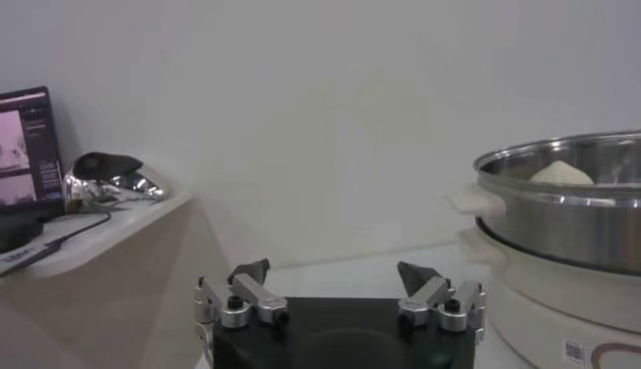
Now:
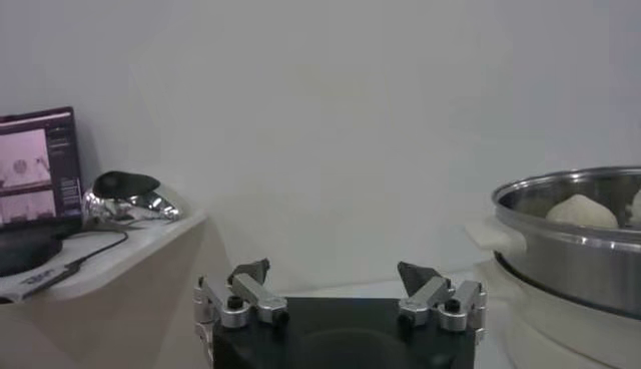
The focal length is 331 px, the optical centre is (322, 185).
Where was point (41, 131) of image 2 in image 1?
[15, 113]
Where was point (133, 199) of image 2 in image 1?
[116, 180]
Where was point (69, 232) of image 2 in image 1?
[51, 215]
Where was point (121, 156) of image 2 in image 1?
[102, 138]
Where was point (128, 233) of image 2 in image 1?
[112, 213]
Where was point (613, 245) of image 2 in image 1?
[589, 201]
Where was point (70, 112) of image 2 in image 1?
[45, 93]
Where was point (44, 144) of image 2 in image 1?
[19, 127]
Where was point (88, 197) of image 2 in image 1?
[69, 179]
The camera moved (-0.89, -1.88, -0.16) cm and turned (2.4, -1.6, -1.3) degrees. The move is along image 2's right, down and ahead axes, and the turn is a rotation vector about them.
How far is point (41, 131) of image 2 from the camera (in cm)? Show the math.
Same point in image 1: (15, 113)
Lens distortion: small
Corrected for the turn = (15, 113) rotated by (-2.4, 1.6, 1.3) degrees = (36, 122)
Shift in y = 122 - 131 = -9 px, too small to triangulate
Depth by eye ≈ 67.5 cm
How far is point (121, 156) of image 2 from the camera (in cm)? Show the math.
Same point in image 1: (102, 138)
Lens distortion: small
Corrected for the turn = (102, 138) rotated by (-2.4, 1.6, 1.3) degrees = (117, 148)
Shift in y = 148 - 156 = -8 px, too small to triangulate
Depth by eye ≈ 70.7 cm
